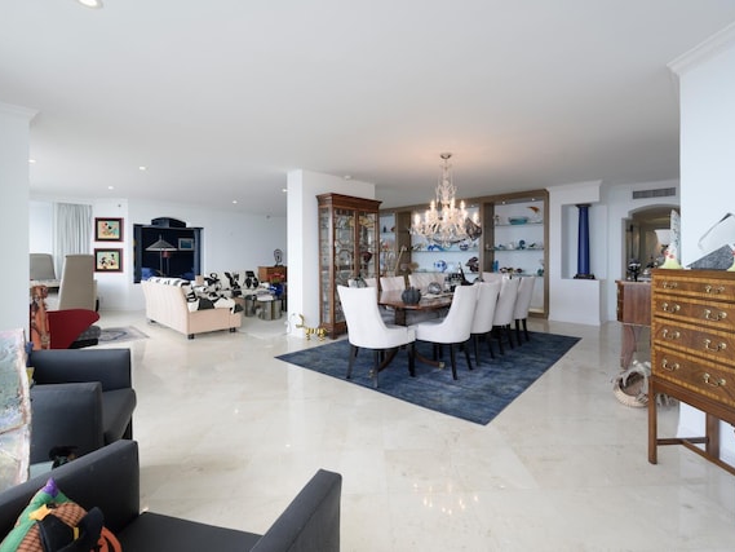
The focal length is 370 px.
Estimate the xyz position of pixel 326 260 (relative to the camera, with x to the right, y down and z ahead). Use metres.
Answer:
(-0.63, -0.24, 5.82)

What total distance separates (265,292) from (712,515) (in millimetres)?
7189

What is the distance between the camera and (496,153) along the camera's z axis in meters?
4.50

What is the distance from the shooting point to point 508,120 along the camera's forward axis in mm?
3458

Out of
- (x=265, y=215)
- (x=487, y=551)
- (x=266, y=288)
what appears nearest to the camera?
(x=487, y=551)

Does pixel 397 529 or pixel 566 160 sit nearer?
pixel 397 529

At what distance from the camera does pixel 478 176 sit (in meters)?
5.77

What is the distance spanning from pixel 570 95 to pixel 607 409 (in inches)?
98.8

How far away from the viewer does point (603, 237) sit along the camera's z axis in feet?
21.9

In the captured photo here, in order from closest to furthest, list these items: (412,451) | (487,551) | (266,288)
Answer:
(487,551)
(412,451)
(266,288)

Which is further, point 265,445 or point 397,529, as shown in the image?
point 265,445

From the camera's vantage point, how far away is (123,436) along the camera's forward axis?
2.12 m

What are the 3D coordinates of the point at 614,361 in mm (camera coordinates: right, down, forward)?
(2834, 977, 4180)

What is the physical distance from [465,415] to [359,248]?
371cm

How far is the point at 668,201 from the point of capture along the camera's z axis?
612 cm

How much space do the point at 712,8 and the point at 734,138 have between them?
0.70 m

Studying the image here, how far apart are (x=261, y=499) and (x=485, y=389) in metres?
2.18

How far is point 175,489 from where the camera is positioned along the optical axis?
78.6 inches

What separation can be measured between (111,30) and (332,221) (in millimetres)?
3681

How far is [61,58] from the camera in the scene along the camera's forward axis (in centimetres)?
246

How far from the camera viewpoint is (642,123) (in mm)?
3551

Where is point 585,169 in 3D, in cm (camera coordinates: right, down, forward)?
(324, -157, 542)
